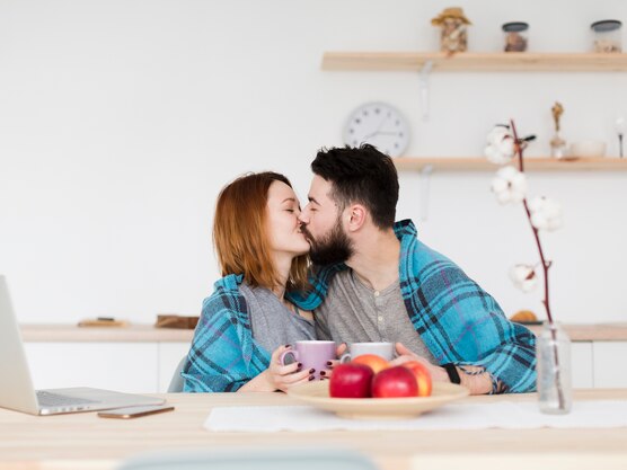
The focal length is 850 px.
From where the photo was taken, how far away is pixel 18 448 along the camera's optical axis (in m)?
1.15

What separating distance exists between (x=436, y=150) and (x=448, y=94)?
246mm

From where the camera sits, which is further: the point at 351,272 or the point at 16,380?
the point at 351,272

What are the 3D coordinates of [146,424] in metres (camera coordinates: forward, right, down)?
(1.33, -0.26, 0.30)

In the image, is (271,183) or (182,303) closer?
(271,183)

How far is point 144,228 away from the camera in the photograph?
11.6 ft

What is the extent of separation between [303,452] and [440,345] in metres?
1.47

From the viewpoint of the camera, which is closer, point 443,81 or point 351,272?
point 351,272

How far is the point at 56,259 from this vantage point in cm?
350

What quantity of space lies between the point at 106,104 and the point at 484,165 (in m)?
1.58

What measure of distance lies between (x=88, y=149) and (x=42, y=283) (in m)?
0.59

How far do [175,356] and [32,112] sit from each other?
4.16ft

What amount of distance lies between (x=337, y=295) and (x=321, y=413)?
0.94 m

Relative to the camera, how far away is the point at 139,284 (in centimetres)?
350

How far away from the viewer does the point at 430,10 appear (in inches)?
142

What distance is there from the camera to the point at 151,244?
11.6 ft

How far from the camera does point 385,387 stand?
1.35 m

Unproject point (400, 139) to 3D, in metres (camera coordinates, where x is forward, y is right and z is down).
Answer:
(3.56, 0.37, -0.40)

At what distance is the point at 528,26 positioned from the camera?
351 centimetres

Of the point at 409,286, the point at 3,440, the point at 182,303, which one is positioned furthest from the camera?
the point at 182,303

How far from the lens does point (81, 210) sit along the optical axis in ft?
11.5

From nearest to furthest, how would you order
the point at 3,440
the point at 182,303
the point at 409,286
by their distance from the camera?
the point at 3,440 → the point at 409,286 → the point at 182,303

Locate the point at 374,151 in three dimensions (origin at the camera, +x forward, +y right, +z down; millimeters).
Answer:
(2357, 170, -231)
